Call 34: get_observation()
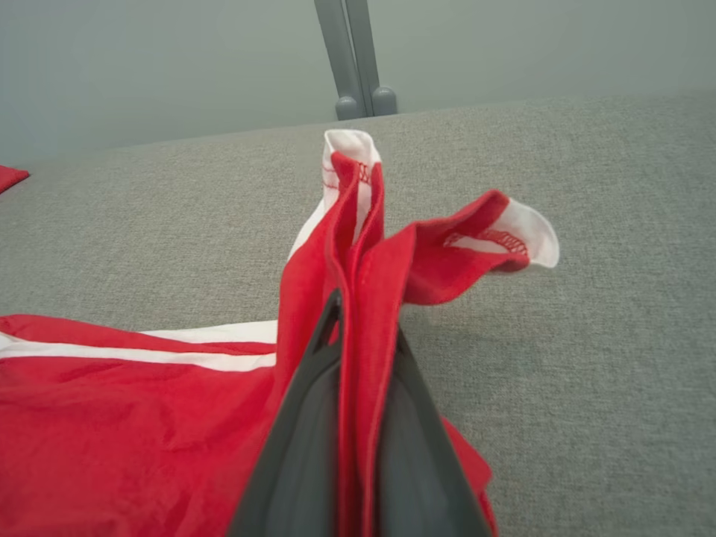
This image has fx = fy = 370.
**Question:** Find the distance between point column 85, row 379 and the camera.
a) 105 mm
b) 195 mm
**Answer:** b

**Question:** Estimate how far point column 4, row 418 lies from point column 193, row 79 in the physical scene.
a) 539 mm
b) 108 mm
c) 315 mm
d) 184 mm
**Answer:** a

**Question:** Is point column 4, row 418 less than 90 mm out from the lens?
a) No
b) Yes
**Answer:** a

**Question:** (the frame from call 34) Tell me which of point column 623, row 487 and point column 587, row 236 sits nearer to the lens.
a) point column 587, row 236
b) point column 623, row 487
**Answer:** b

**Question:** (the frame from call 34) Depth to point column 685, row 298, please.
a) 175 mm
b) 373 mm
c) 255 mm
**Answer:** a

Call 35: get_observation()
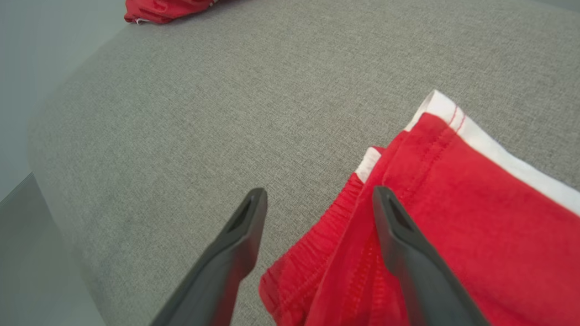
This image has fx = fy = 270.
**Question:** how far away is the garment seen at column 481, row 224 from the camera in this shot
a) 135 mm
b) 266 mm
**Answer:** a

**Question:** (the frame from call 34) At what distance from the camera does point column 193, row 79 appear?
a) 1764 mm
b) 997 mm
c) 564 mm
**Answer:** c

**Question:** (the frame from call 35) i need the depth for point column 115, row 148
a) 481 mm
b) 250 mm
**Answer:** b

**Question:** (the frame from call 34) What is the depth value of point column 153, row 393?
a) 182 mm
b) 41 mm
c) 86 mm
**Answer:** a

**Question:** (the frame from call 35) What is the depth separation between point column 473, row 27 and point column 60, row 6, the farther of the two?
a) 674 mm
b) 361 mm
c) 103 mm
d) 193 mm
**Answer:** b

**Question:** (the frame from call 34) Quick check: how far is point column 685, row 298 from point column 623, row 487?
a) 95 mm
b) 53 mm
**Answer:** a

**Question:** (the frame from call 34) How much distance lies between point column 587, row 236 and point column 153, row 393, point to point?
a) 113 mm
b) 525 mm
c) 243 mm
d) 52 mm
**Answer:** c

